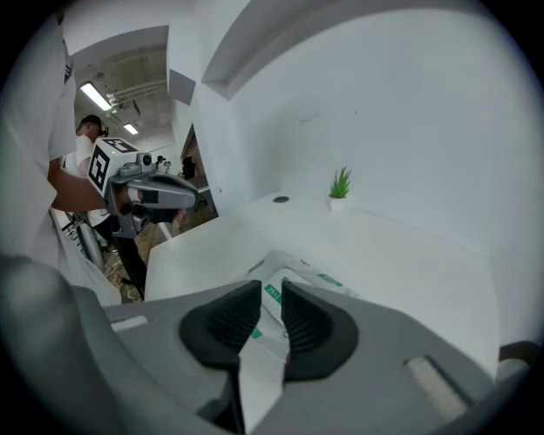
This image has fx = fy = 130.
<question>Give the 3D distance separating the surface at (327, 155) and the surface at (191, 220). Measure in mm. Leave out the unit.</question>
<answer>2578</answer>
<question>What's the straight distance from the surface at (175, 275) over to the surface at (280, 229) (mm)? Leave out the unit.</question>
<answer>285</answer>
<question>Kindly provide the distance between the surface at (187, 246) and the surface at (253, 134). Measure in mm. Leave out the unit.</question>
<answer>640</answer>
